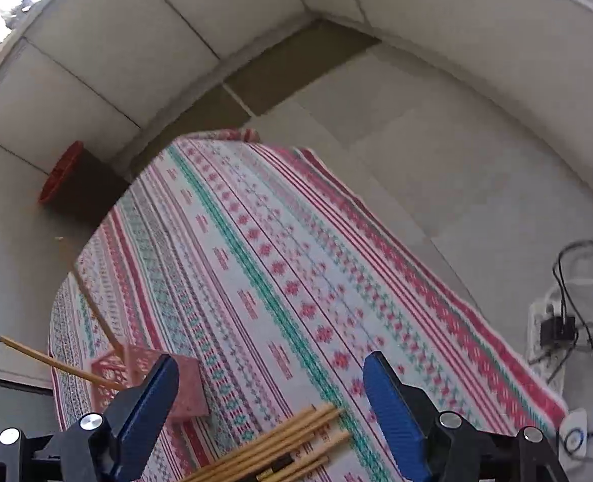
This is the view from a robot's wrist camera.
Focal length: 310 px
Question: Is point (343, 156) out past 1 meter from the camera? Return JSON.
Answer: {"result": false}

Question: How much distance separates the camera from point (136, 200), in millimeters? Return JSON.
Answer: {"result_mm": 482}

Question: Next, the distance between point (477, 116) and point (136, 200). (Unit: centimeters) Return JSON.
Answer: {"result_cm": 72.4}

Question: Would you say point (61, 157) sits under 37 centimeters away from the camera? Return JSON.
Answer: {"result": false}

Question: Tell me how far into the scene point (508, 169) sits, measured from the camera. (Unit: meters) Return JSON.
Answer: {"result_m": 0.506}

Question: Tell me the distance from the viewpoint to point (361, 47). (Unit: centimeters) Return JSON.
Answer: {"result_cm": 85.1}

